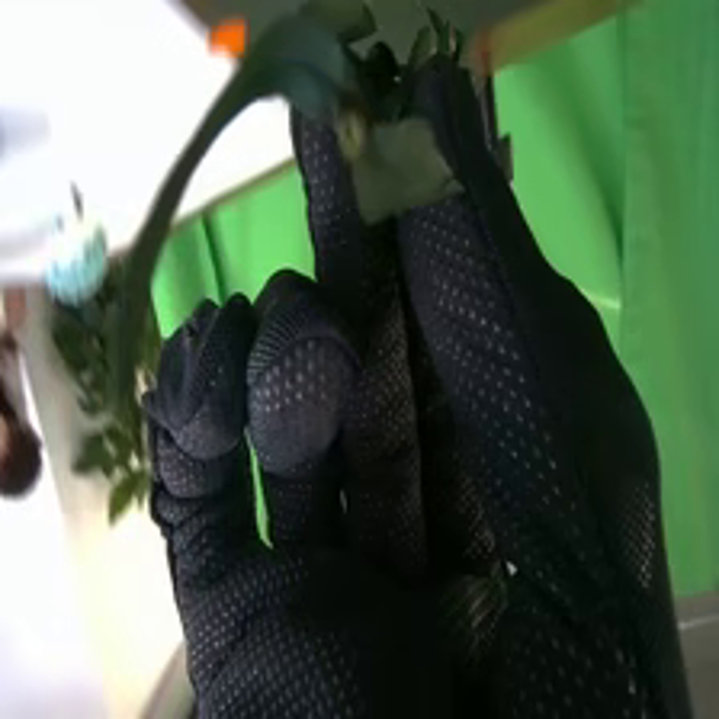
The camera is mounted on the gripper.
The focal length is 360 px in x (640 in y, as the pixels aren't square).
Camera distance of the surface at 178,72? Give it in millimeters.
178 millimeters
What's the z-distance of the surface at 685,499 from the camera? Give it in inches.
47.6 inches
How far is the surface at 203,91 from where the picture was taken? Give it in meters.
0.198 meters
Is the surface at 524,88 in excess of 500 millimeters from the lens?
yes
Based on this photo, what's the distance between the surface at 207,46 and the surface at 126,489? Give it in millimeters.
3452 millimeters
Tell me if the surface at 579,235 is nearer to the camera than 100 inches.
yes
